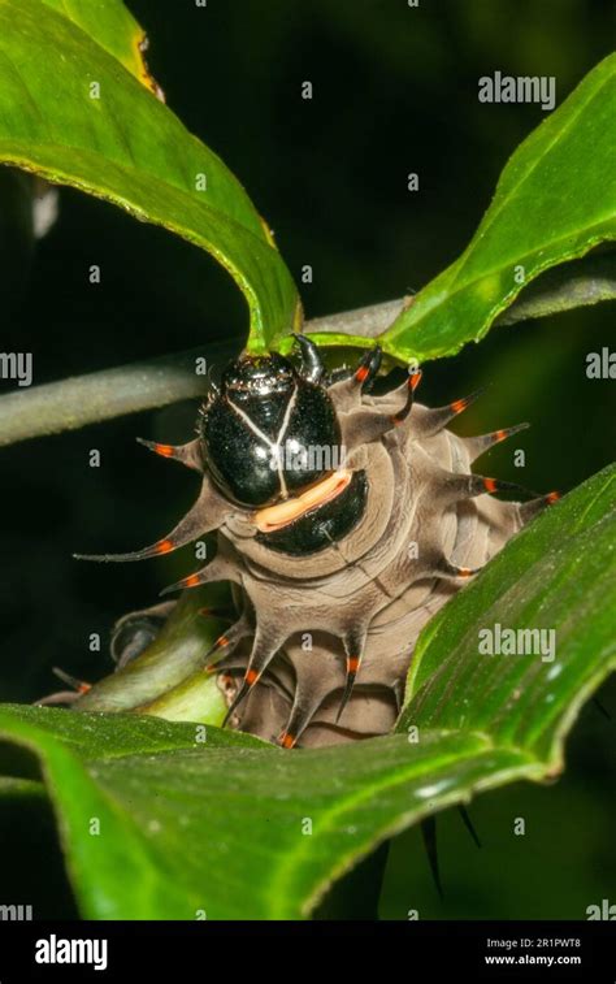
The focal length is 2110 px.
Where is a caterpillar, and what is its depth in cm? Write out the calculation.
Location: (326, 537)
Edge pixels: (272, 740), (377, 346)
Apparent size = sqrt((377 - 272)^2 + (740 - 346)^2) = 408 px
Actual size: about 1.9 cm
Distance from the camera = focal length * actual size / apparent size = 2110 * 1.9 / 408 = 9.8 cm
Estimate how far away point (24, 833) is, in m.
0.105
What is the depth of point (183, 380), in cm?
11.3
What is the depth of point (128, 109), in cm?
10.7
